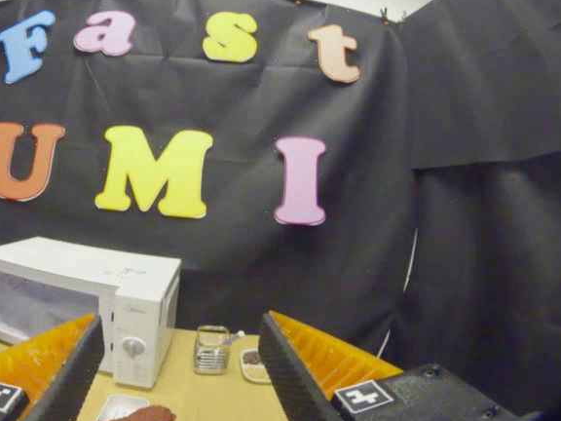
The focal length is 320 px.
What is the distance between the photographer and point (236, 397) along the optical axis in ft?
1.77

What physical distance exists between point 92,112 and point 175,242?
1.859 ft

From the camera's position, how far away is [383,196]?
1064 mm

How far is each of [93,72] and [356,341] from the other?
4.743 ft

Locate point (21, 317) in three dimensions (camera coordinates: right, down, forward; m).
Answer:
(-0.557, 0.301, 0.491)

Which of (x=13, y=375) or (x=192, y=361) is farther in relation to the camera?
(x=192, y=361)

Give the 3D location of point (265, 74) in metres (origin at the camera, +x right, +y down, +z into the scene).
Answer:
(-0.022, -0.527, 0.993)

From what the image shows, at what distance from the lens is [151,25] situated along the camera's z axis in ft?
2.92

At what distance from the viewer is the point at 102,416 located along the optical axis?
34.0 cm

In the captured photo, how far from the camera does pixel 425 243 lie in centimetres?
99.2

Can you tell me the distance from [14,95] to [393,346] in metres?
1.73

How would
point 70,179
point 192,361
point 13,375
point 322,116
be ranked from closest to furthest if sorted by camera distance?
point 13,375
point 192,361
point 70,179
point 322,116

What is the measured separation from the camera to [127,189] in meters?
0.89

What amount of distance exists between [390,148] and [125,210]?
3.103 feet

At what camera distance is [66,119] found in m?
0.81

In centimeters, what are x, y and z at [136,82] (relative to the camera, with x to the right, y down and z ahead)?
(-45.3, -49.4, 88.0)

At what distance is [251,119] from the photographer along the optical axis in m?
0.98

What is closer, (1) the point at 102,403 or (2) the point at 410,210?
(1) the point at 102,403

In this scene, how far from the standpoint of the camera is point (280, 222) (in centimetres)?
100.5

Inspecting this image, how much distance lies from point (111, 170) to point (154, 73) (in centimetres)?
40.8

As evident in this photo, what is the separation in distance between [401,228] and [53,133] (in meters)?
1.26

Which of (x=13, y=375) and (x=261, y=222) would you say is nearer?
(x=13, y=375)

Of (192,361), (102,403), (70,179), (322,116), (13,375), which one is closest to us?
(13,375)
